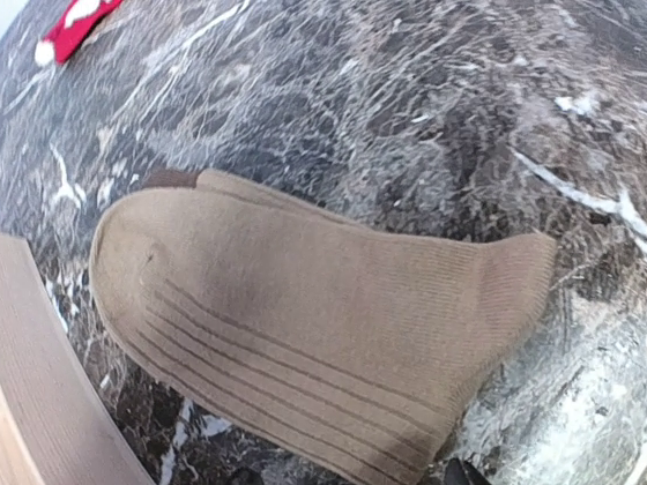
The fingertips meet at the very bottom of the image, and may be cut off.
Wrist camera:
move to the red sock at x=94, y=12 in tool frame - 18.1 centimeters left / 17.4 centimeters up / 19.7 centimeters forward
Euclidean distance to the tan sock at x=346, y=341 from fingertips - 4.4 centimeters
